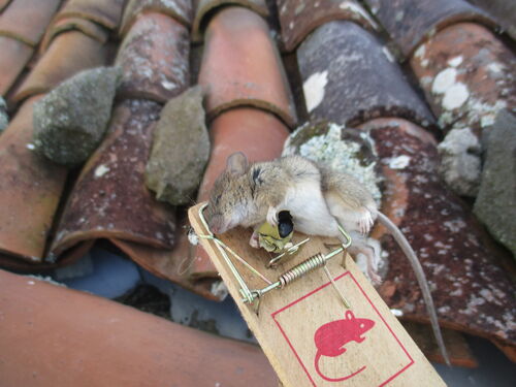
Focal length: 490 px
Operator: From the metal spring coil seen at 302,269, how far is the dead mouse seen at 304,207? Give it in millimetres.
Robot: Approximately 43 mm.
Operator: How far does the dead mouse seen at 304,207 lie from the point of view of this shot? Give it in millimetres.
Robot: Close to 210 mm.
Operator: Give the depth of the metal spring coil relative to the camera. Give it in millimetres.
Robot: I'd estimate 173 mm.
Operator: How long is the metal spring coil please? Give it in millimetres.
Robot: Roughly 18 mm at its longest.
